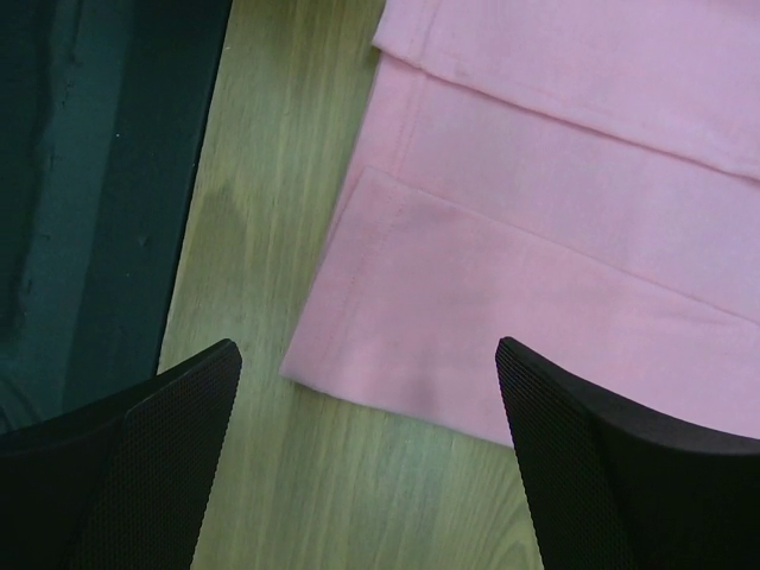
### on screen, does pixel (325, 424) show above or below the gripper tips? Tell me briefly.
Pixel (325, 424) appears below the gripper tips in the picture.

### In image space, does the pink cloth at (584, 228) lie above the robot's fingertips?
Yes.

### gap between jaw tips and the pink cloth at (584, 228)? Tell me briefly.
The pink cloth at (584, 228) lies roughly 131 mm from the fingertips.

